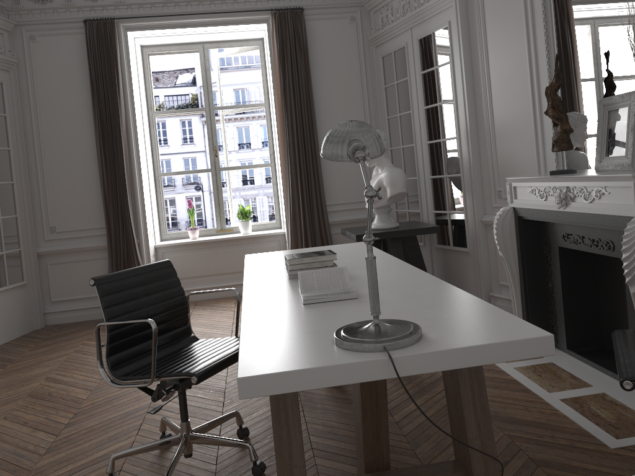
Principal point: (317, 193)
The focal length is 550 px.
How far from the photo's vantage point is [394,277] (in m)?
2.62

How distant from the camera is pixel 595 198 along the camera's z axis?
2.84 meters

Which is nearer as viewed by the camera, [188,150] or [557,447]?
[557,447]

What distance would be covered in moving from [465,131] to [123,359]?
336 centimetres

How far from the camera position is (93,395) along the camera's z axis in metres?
3.55

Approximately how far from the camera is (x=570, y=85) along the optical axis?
3.60m

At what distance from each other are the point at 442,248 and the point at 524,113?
157cm

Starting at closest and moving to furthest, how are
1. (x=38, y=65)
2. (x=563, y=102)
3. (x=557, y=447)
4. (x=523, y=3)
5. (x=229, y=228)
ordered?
(x=557, y=447), (x=563, y=102), (x=523, y=3), (x=38, y=65), (x=229, y=228)

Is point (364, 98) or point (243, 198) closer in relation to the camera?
point (364, 98)

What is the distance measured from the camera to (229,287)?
6316 millimetres

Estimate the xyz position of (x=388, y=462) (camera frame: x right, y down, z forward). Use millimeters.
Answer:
(256, 973, 1980)

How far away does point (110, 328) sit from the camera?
232 centimetres

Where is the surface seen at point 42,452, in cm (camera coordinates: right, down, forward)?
(-140, 132, 279)

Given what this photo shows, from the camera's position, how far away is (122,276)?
248cm

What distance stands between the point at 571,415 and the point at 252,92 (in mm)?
7764

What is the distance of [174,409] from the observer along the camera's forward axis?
318cm

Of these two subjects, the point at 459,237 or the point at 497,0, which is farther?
the point at 459,237

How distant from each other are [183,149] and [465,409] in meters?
8.11

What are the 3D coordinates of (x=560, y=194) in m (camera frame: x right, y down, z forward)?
(1.38, 0.00, 3.11)

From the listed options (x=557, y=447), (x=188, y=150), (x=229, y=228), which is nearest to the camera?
(x=557, y=447)

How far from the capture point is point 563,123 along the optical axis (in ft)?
11.1

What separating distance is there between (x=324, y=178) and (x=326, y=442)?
3739 millimetres

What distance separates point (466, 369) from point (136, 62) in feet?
17.7
